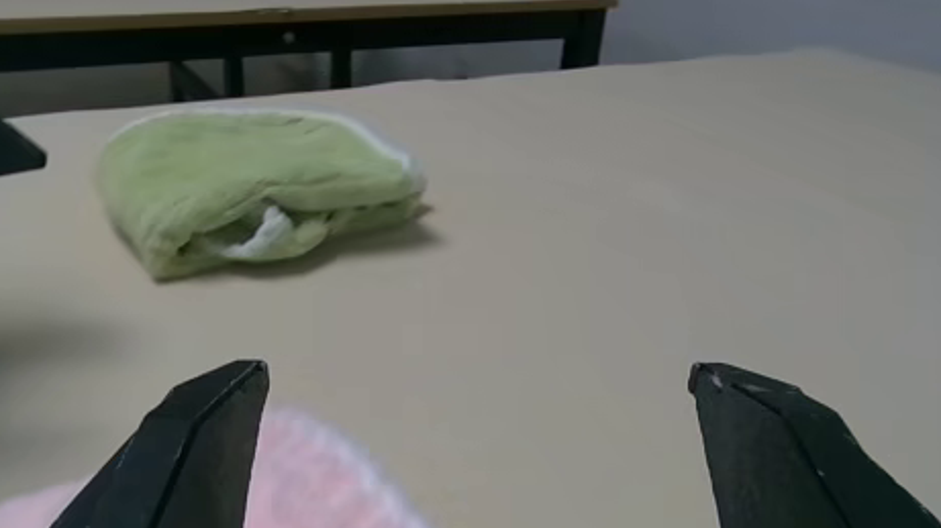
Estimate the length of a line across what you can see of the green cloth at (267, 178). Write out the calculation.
Physical size ~ 16.4 cm
Edge pixels: (107, 207), (404, 154)
Size in pixels = sqrt((404 - 107)**2 + (207 - 154)**2) = 302 px
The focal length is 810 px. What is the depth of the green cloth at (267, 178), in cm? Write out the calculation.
Depth = focal length * physical size / size in pixels = 810 * 16.4 / 302 = 44.0 cm
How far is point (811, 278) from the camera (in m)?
0.448
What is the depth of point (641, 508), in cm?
27.5
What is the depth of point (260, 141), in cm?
46.2
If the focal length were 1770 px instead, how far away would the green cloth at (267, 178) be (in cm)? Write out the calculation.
Depth = focal length * physical size / size in pixels = 1770 * 16.4 / 302 = 96.1 cm
